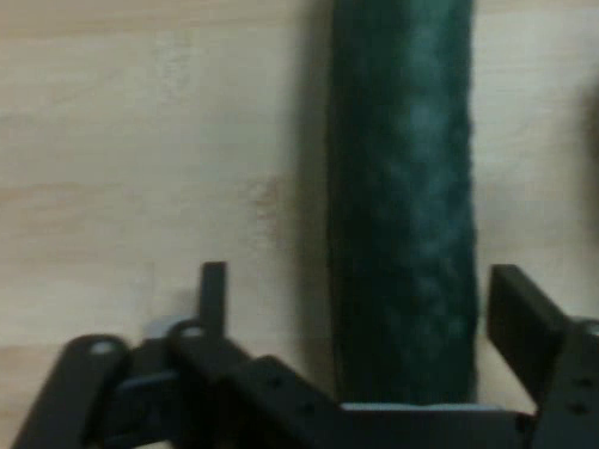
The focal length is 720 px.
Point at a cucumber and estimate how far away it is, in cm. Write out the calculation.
Location: (401, 221)
Opposite edges: (327, 140), (468, 138)
Size in the image = √((468 - 327)² + (140 - 138)²) = 141 px
True size ≈ 3.5 cm
Depth = focal length × true size / size in the image = 720 × 3.5 / 141 = 17.9 cm
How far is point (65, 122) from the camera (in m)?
0.230
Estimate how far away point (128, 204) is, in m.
0.225
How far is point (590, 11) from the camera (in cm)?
22.6
